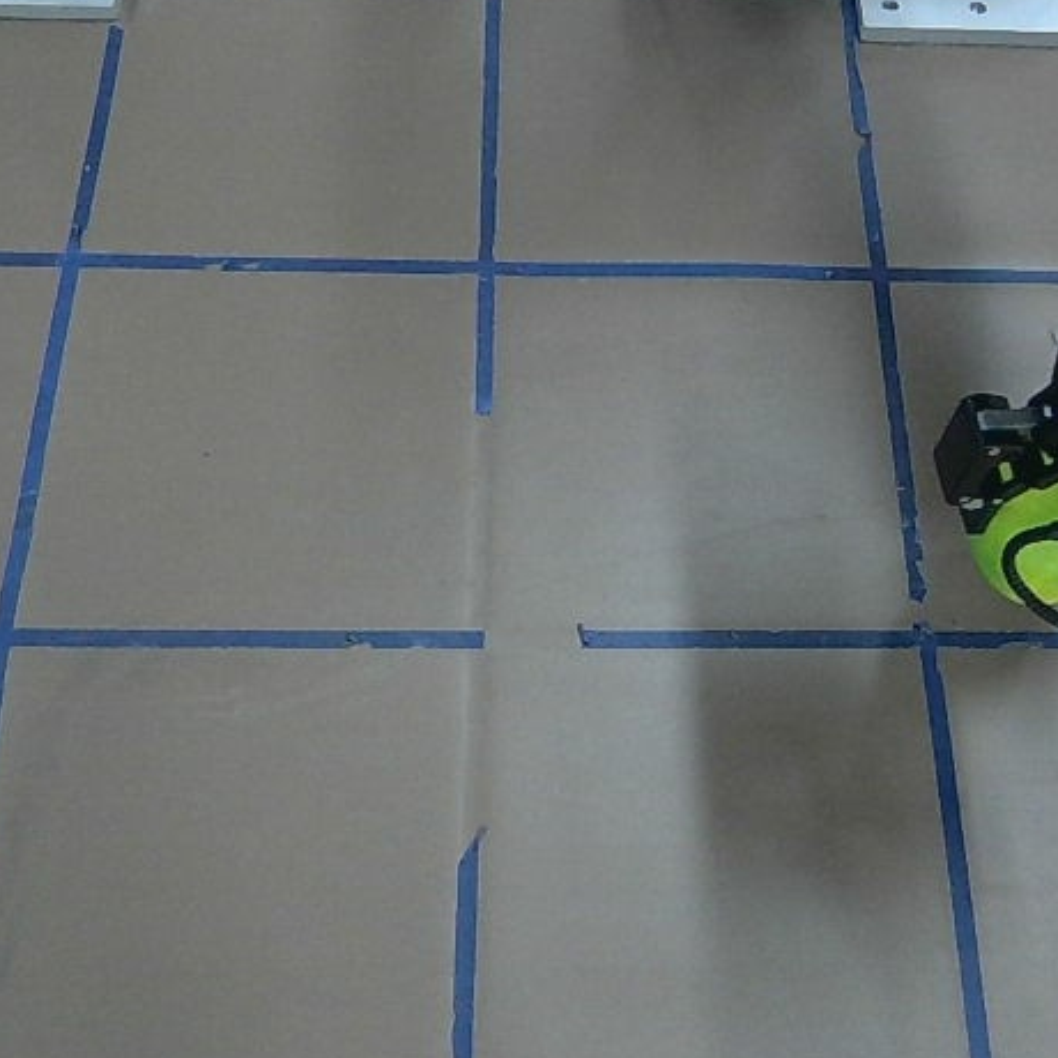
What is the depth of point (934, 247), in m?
0.993
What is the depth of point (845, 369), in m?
0.948
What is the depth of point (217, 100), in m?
1.029
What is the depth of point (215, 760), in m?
0.815
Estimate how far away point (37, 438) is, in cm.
90.2
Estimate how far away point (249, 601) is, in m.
0.861
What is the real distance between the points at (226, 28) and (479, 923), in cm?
59.8
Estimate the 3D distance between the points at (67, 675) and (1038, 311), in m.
0.594
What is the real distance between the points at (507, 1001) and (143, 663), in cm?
25.6
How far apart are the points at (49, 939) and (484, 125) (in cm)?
54.1
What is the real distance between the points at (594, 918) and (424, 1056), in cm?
10.1
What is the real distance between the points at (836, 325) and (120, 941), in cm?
51.7
